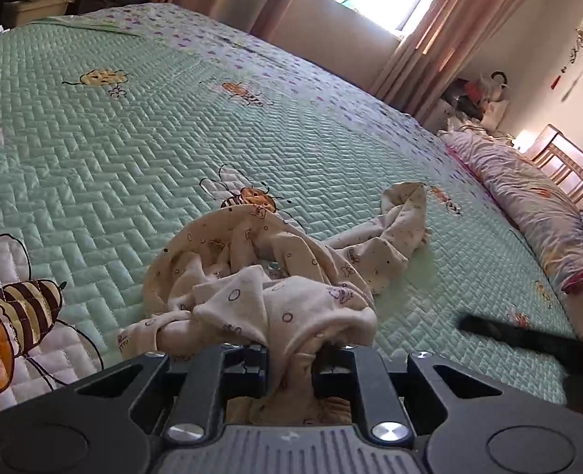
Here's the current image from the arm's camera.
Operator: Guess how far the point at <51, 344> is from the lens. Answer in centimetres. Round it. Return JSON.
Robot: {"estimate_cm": 19}
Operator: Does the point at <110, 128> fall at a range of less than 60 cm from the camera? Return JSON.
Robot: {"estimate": true}
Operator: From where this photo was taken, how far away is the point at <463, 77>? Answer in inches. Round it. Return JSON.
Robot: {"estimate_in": 88}
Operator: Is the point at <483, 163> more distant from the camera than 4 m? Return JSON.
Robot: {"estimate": false}
